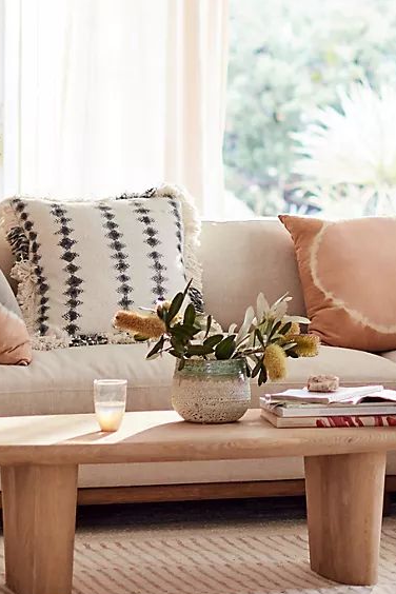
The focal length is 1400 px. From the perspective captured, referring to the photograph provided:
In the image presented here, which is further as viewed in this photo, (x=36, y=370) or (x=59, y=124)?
(x=59, y=124)

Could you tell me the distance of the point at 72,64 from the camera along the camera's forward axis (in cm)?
597

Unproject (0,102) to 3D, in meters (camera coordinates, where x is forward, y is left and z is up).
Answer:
(4.97, 0.71, 0.69)

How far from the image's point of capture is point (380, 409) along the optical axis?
3.08 meters

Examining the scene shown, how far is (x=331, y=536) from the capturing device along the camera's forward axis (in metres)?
3.22

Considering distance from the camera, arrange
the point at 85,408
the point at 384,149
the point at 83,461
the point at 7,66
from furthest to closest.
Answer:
the point at 384,149
the point at 7,66
the point at 85,408
the point at 83,461

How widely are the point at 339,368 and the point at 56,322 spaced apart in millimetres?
855

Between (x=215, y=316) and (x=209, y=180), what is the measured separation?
192 centimetres

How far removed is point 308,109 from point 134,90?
5094 mm

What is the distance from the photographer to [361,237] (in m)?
4.48

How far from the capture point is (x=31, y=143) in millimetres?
6008

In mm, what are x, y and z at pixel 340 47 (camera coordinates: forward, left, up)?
(11248, -1158, 2018)

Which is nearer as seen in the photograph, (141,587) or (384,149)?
(141,587)

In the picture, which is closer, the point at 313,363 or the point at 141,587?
the point at 141,587

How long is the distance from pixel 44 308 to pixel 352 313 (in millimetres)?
953

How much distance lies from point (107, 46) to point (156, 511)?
2616 millimetres

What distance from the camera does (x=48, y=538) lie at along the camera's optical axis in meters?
2.99

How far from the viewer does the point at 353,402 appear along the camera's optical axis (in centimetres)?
308

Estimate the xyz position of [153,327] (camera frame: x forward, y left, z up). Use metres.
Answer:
(3.07, 0.10, -0.07)

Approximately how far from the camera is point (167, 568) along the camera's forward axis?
3.35m

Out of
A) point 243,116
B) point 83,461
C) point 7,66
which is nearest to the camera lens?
point 83,461

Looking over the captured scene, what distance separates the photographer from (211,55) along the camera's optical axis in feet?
20.7

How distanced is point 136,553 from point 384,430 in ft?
2.64
